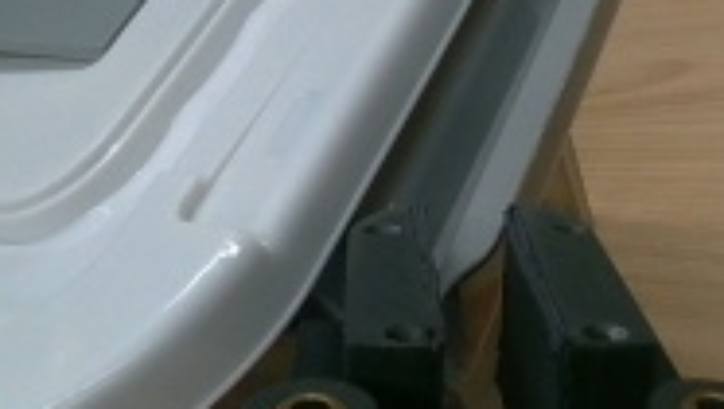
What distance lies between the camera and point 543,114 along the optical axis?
121mm

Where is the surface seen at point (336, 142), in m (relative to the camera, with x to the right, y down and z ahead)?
(-0.003, -0.007, 0.097)

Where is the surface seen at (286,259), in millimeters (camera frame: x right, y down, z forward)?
(-8, 6, 91)

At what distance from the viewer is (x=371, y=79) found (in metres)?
0.10

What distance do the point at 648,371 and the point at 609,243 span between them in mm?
172

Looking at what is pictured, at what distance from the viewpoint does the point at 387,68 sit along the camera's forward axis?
103mm

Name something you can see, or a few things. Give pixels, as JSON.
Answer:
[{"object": "lid", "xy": [99, 52]}]

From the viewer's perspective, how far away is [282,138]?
9.9cm

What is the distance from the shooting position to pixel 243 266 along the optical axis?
0.09 m

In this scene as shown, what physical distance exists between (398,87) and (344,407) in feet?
0.16

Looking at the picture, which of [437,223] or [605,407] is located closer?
[605,407]

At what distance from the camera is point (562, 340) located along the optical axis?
0.07 meters

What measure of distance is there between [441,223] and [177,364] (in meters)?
0.04

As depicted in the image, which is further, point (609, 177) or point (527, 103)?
point (609, 177)

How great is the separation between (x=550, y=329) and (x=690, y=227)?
17.0 cm

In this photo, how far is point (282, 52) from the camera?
121 millimetres

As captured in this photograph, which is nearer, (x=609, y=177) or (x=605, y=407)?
(x=605, y=407)

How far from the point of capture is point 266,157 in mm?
98
